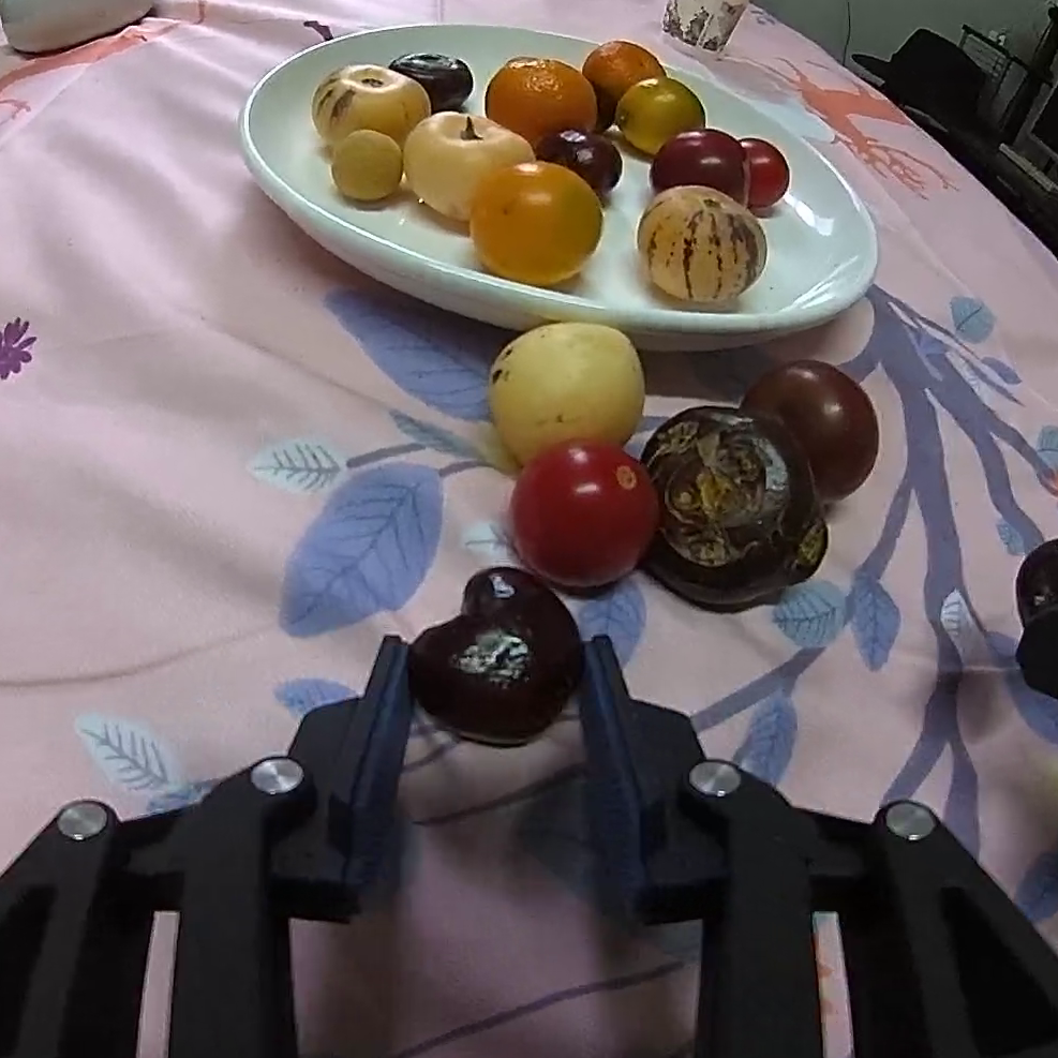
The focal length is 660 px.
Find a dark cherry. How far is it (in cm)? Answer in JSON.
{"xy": [502, 668], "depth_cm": 11.5}
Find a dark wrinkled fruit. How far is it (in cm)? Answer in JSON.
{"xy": [448, 83], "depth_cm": 25.7}
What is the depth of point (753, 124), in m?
0.283
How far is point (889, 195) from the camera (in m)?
0.319
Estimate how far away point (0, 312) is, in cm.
17.3
